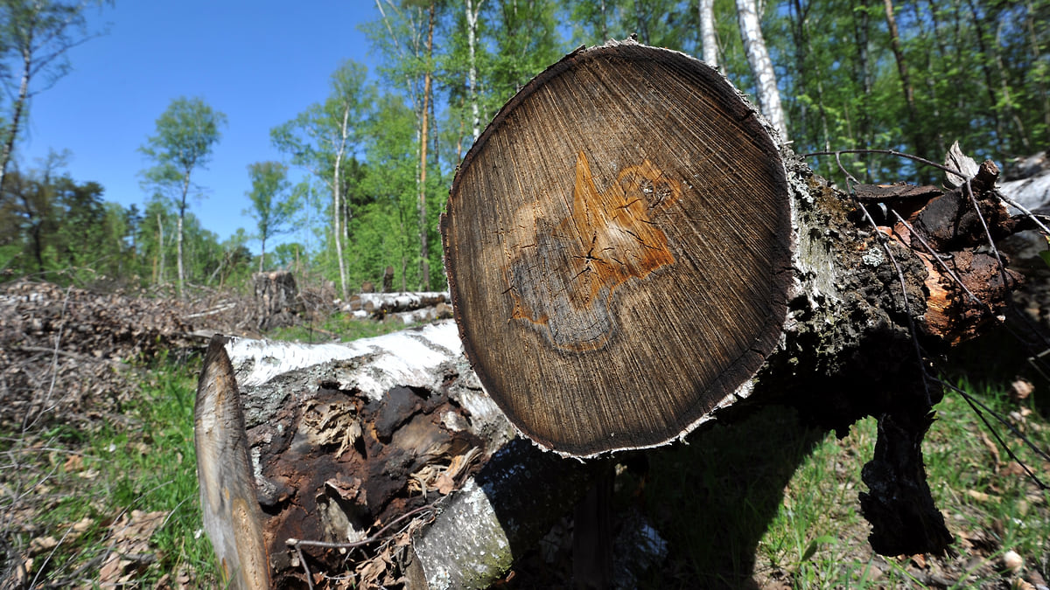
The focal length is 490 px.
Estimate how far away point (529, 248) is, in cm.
49.1
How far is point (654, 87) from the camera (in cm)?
41.6
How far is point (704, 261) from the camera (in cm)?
39.5
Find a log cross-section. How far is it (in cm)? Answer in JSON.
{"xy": [619, 250], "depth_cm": 43.1}
